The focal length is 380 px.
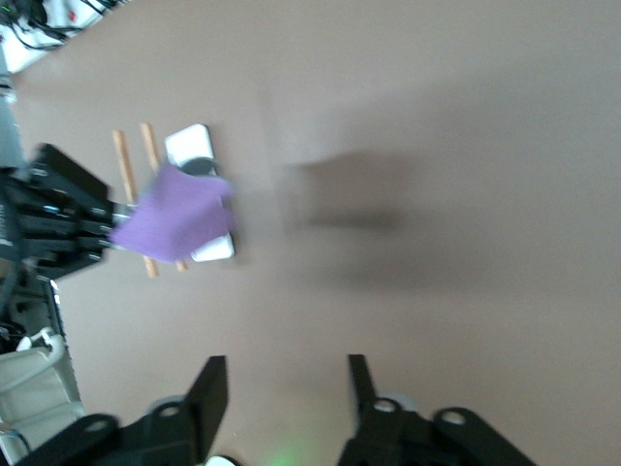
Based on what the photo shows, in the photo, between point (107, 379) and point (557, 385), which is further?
point (107, 379)

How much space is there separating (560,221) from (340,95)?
31.0 cm

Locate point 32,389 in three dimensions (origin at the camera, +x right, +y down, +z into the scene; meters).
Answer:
(-0.963, 0.533, 1.277)

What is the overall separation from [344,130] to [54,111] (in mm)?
799

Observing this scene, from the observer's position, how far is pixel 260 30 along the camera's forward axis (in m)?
0.56

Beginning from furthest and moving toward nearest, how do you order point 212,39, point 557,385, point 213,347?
1. point 213,347
2. point 212,39
3. point 557,385

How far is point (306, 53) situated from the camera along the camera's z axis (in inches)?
20.86

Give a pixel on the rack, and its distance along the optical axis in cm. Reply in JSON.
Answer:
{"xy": [189, 145], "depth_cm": 66.3}

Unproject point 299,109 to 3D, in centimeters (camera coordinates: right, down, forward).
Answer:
(-2.0, -18.4, 55.0)

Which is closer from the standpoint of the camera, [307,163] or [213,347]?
[307,163]

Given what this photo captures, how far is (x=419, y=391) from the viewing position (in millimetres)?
523

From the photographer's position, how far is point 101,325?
0.96 metres

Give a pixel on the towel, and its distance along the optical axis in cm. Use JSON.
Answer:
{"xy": [174, 215], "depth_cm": 35.7}

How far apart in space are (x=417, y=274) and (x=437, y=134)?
0.18 metres

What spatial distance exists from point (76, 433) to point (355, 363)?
3.68 inches

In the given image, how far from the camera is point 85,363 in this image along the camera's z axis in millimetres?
1045

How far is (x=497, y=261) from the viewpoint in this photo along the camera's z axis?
0.44 metres

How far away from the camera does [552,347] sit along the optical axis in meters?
0.43

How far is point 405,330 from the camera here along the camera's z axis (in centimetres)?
52.0
